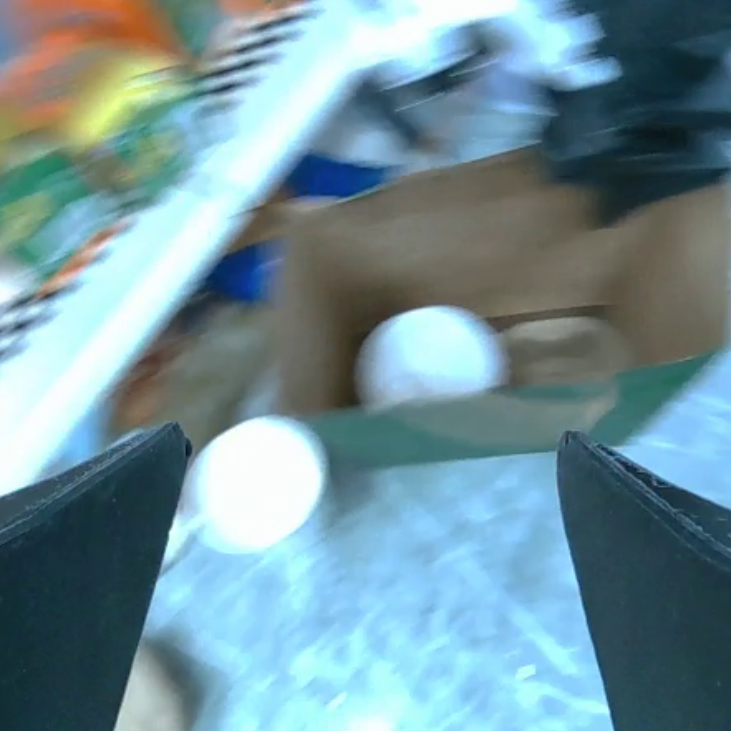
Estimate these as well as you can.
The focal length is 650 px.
Distance of the paper bag near [504, 244] from the lens?
45.5 cm

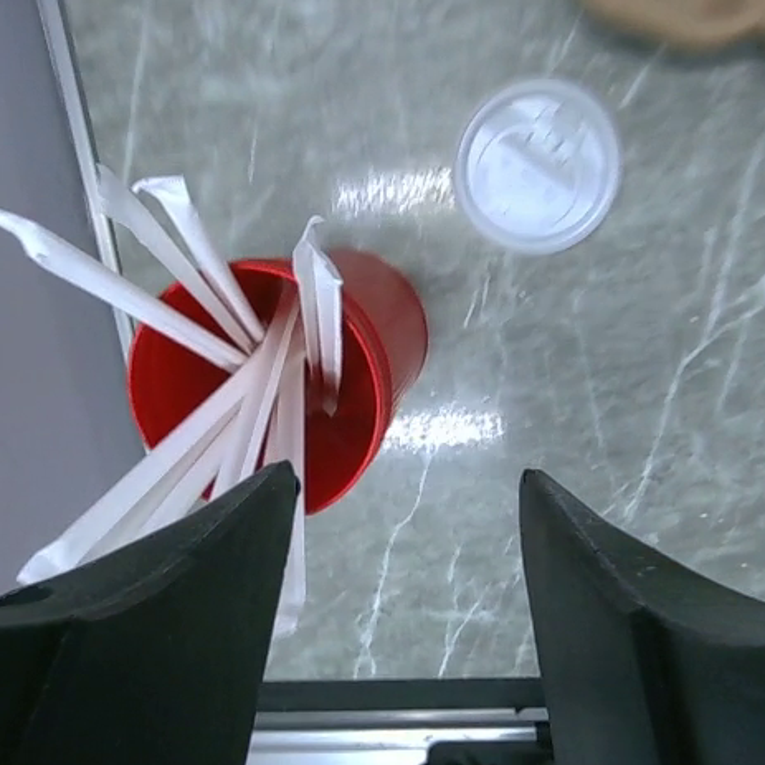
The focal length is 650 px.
Distance of the red cup near [379, 372] from the lens?
25.5 cm

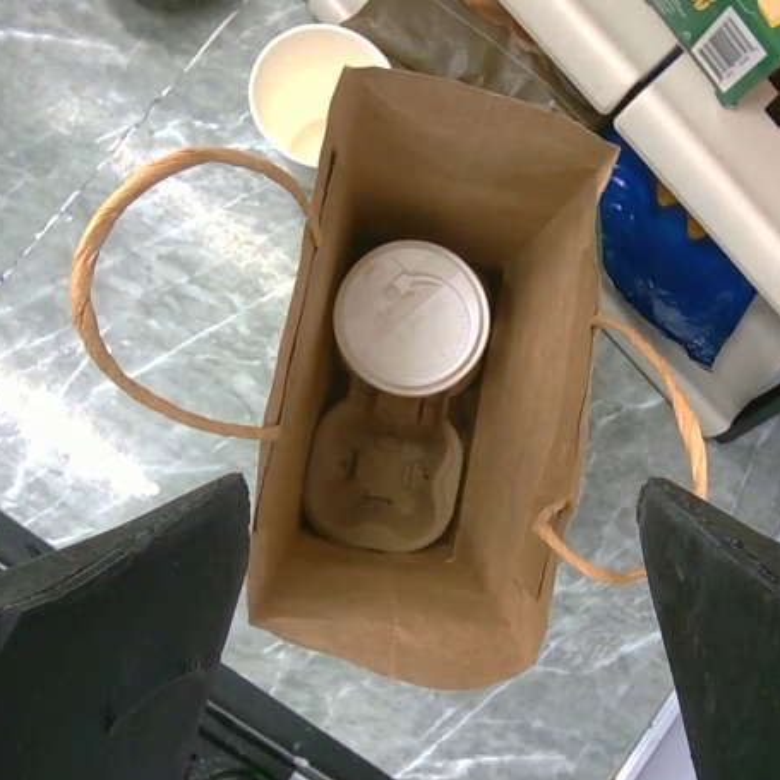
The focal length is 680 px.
Distance of the paper bag near [450, 163] from the lens?
31.6 cm

